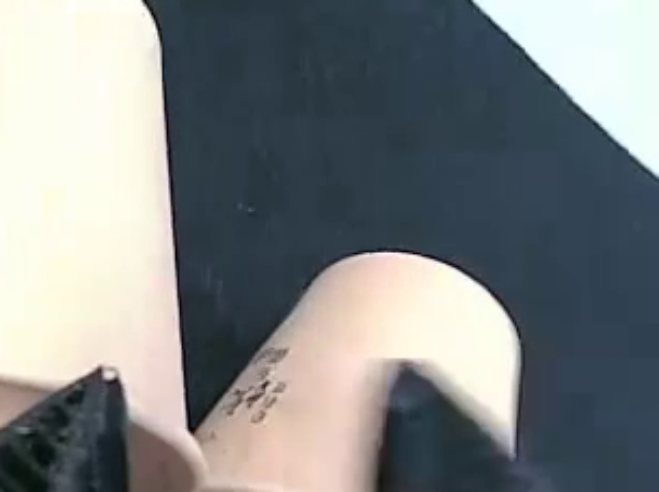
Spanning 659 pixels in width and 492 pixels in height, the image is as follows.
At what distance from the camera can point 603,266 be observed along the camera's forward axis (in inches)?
14.18

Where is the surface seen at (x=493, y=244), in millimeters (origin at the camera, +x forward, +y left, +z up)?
(316, -51, 0)

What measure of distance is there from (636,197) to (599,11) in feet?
1.27

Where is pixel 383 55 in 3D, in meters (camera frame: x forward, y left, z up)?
(0.304, -0.016, 0.058)

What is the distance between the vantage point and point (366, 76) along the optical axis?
29.6 centimetres

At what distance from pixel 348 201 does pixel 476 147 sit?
0.218 feet

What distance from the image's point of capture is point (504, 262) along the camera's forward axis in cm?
31.8

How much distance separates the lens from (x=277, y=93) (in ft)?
0.88

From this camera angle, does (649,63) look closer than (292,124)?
No

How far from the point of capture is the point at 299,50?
0.28 metres

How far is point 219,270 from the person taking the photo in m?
0.23

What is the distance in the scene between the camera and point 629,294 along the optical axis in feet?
1.21

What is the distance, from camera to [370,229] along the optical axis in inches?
10.93

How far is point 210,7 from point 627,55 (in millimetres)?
508

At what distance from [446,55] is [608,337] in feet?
0.37

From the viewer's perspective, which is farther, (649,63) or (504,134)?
(649,63)

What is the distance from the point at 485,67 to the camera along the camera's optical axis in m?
0.34

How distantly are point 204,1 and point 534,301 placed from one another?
144mm

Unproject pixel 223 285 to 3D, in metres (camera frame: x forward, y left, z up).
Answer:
(0.234, 0.025, -0.010)

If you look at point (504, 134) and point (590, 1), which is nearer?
point (504, 134)

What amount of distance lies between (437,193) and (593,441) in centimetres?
9.6
